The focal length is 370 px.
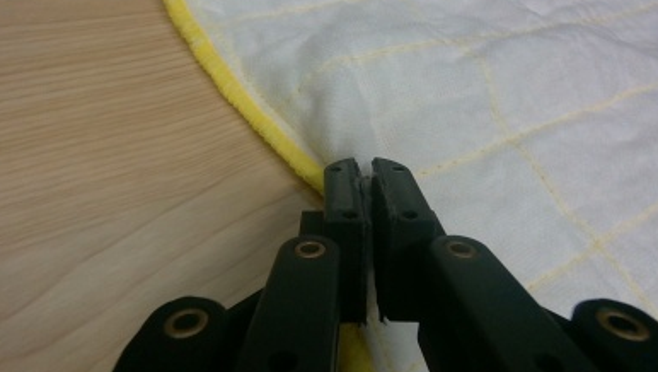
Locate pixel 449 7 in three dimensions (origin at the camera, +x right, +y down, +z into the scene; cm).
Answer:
(5.5, -8.2, 16.8)

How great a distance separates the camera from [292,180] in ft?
0.378

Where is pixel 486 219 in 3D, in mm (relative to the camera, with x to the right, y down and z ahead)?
(51, 11, 120)

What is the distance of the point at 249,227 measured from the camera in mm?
107

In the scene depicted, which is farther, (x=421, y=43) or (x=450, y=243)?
(x=421, y=43)

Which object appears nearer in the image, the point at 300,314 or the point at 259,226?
the point at 300,314

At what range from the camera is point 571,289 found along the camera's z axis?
11.3 centimetres

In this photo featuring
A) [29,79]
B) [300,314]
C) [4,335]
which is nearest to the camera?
[300,314]

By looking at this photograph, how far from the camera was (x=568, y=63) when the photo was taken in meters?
0.158

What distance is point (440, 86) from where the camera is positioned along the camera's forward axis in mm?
134

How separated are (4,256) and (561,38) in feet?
0.718

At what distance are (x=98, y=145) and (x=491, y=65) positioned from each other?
144mm

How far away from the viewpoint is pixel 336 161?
0.104 metres

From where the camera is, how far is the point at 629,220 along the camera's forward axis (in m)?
0.128

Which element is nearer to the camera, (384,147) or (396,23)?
(384,147)

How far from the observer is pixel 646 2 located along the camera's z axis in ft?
0.646

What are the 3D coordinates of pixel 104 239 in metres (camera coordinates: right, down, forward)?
(-0.061, 0.014, 0.100)

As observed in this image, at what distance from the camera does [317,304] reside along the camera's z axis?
0.058 m

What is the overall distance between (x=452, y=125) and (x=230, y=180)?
81 millimetres

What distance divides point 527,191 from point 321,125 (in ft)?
0.251

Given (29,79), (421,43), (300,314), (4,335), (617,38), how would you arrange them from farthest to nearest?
1. (617,38)
2. (421,43)
3. (29,79)
4. (4,335)
5. (300,314)

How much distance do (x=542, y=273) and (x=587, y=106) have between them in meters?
0.081

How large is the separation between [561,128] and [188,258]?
143mm
